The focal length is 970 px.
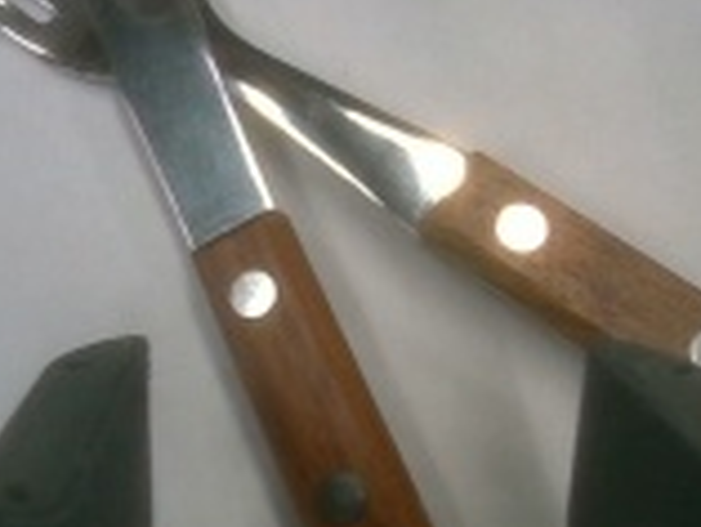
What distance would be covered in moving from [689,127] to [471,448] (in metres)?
0.05

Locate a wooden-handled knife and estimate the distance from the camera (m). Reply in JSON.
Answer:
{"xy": [189, 122], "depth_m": 0.133}

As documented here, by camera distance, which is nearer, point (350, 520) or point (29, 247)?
point (350, 520)

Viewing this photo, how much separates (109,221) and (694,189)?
8.0 cm

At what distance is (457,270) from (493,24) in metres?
0.04

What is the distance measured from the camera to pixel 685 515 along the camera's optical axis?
0.252ft

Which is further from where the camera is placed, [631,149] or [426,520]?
[631,149]

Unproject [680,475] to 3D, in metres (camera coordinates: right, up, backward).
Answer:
(0.026, -0.017, -0.078)

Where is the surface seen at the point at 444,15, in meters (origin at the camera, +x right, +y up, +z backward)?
(0.013, 0.035, -0.144)

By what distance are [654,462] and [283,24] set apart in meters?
0.09

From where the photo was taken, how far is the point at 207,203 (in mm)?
129

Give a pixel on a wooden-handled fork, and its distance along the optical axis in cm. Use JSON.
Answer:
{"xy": [582, 265], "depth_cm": 12.0}

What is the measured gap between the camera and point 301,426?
115 millimetres

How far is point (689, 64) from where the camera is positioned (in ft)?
0.46

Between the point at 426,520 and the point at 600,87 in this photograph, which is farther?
the point at 600,87

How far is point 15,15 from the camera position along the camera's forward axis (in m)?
0.14

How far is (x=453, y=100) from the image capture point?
0.14 meters

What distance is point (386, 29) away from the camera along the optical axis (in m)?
0.14

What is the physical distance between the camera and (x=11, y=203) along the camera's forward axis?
0.444ft
